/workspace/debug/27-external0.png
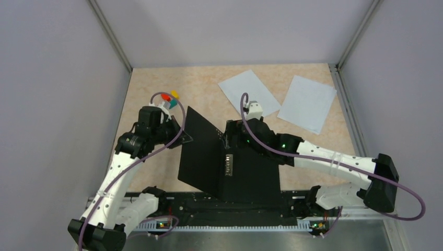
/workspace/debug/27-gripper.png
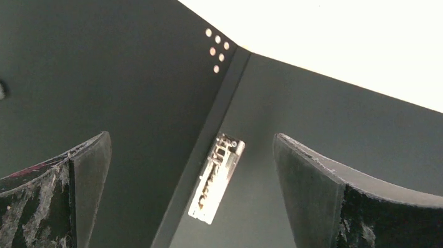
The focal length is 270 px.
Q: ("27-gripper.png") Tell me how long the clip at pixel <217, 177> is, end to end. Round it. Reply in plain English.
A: Probably 4 inches.
